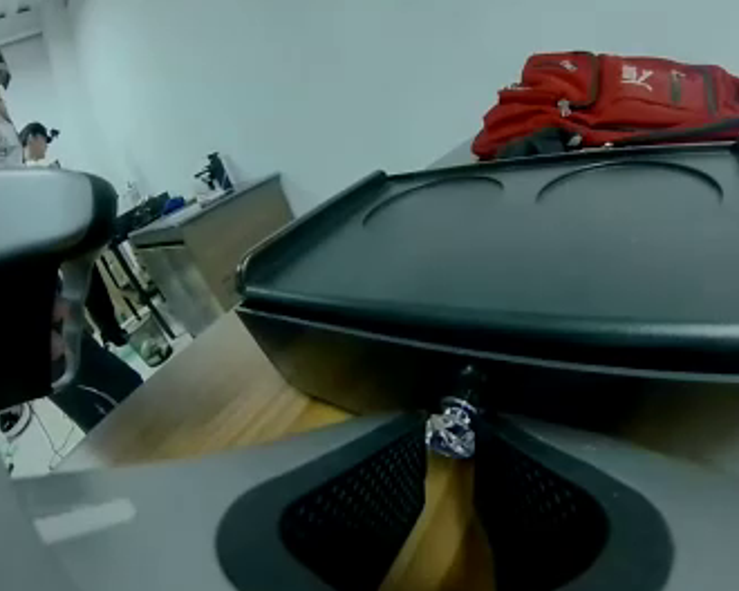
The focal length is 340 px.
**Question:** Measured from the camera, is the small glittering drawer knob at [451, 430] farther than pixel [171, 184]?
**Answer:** No.

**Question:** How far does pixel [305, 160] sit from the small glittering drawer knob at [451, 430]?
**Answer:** 130.0 cm.

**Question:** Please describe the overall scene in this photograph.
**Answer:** A gripper is positioned at a small, shiny knob on the front of a dark, tray-topped unit resting on a wooden surface. A red bag lies behind the unit against a pale wall. On the left, people and another table holding equipment are visible in the background.

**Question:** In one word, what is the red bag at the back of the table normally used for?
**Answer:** Carrying

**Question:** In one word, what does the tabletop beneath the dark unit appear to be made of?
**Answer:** Wood

